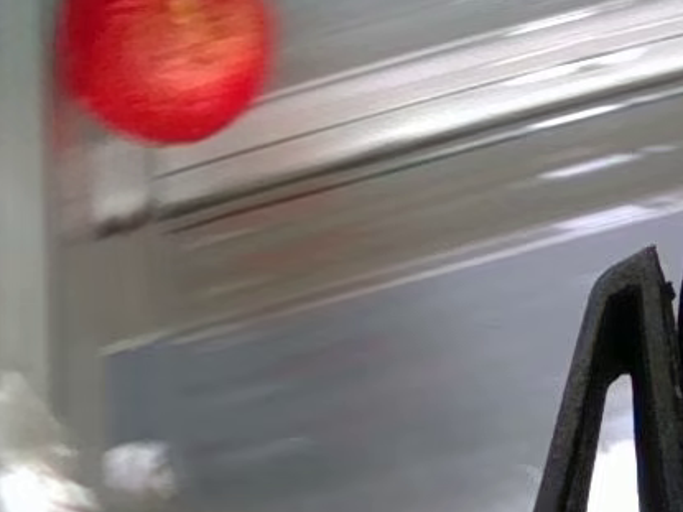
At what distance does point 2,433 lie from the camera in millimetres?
372

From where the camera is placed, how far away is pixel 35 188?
42.5 centimetres

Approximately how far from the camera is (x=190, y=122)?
1.452 feet

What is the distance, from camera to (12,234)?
41.3cm
